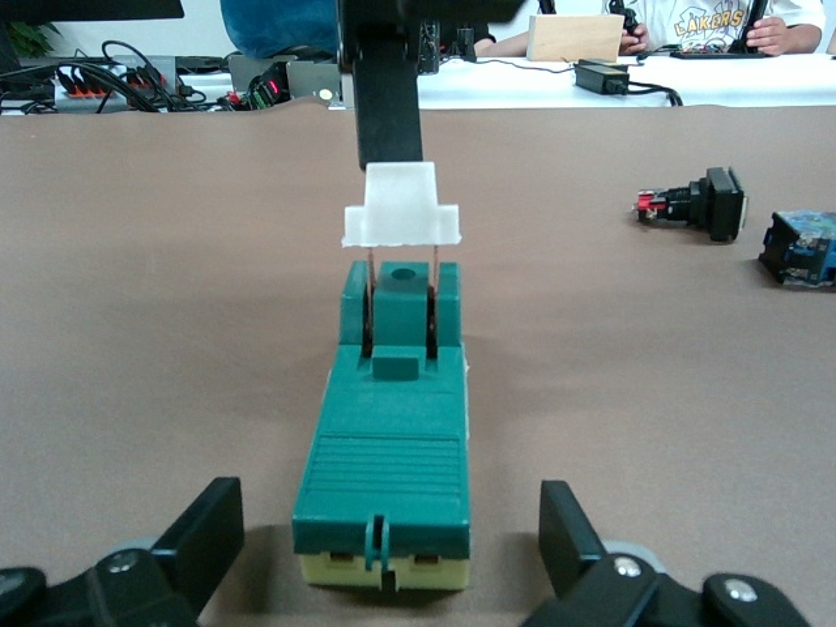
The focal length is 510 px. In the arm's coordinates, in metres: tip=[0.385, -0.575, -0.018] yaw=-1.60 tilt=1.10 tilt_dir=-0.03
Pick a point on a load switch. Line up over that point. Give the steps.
Load switch: pixel (391, 451)
Spot straight below the gripper: (390, 510)
Gap right in the picture ≈ 0.002 m
Gap up in the picture ≈ -0.009 m, after correcting for the viewing angle (in raw pixels, the point is above the landing spot)
Picture right, in the arm's axes = (cos(yaw), sin(yaw)) = (cos(-1.60), sin(-1.60)) = (-0.029, -1.000)
Picture up, in the arm's axes = (-sin(yaw), cos(yaw)) = (1.000, -0.029)
Move = gap right × picture right + gap up × picture up = 0.002 × (-0.029, -1.000) + (-0.009) × (1.000, -0.029) = (-0.009, -0.002) m
New position = tip + move = (0.385, -0.575) + (-0.009, -0.002) = (0.376, -0.577) m
Length of the move = √((-0.009)² + (-0.002)²) = 0.009 m
Lined up before the move (within 0.02 m)? 0.009 < 0.02, so yes
